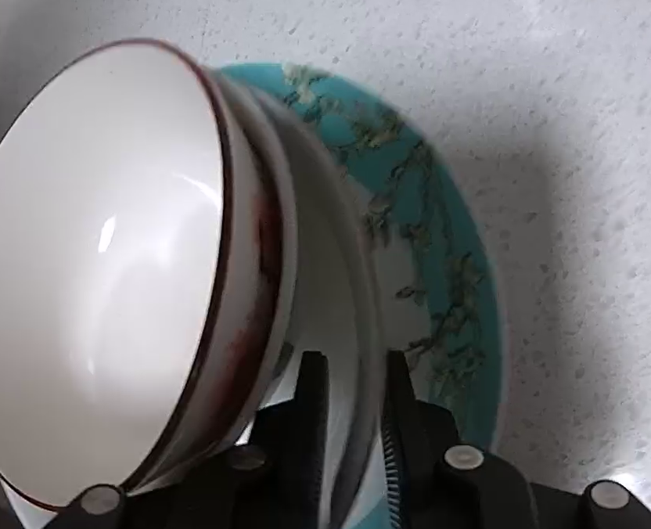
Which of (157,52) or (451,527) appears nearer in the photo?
(451,527)

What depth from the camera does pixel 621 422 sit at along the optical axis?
0.423 feet

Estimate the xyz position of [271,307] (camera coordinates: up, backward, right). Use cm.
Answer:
(-0.9, -10.3, -1.1)

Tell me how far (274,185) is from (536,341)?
97mm

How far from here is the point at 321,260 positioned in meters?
0.121

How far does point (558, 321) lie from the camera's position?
14.1cm

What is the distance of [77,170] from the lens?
150mm

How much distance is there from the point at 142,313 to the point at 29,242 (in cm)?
5.0

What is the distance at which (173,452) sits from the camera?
0.292ft

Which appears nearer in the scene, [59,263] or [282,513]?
[282,513]

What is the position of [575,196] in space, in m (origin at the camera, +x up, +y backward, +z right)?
(0.022, -0.145, 0.083)

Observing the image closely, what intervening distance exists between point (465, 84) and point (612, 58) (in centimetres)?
6.0

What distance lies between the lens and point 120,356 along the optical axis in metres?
0.157

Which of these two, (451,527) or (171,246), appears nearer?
(451,527)

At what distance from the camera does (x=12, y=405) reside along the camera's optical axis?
131 millimetres

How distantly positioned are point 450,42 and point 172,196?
4.92 inches

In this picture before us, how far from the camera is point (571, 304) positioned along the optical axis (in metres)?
0.140
